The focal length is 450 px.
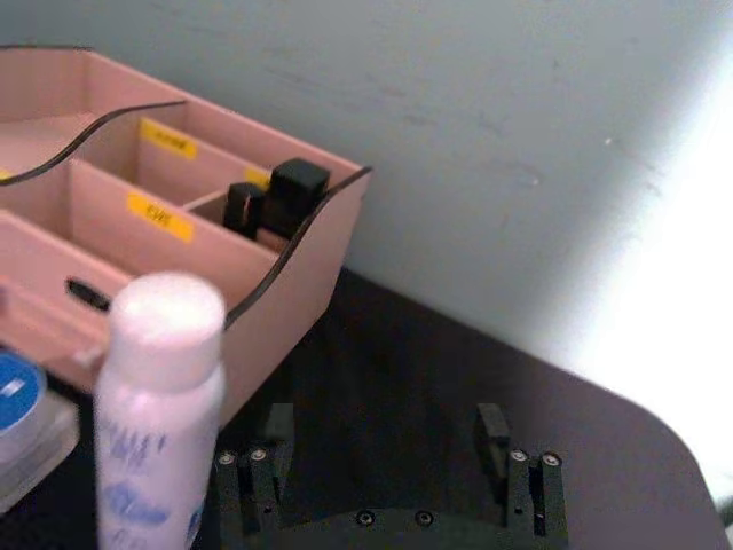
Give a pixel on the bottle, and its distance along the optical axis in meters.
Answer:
(155, 425), 0.149 meters

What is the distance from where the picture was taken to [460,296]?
46.8 cm

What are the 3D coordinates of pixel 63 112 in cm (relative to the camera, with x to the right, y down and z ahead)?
(-26.2, -14.2, 39.0)

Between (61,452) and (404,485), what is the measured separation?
19.4 centimetres

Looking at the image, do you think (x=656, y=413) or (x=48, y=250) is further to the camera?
(x=656, y=413)

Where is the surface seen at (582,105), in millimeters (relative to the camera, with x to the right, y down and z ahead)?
(177, -137, 361)

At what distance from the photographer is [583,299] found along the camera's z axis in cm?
42.7

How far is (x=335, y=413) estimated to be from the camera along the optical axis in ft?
1.042

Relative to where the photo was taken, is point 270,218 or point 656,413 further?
point 656,413

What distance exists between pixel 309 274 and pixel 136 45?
1.158 feet

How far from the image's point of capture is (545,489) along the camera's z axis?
12.6cm

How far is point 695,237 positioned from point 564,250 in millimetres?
102

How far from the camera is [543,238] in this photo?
41.5 centimetres

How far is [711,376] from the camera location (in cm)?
41.7

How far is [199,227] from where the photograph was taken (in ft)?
0.889

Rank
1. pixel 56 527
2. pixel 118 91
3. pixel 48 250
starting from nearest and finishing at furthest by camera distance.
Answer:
1. pixel 56 527
2. pixel 48 250
3. pixel 118 91

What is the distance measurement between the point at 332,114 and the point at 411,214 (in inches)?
4.85

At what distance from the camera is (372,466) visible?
0.956 ft
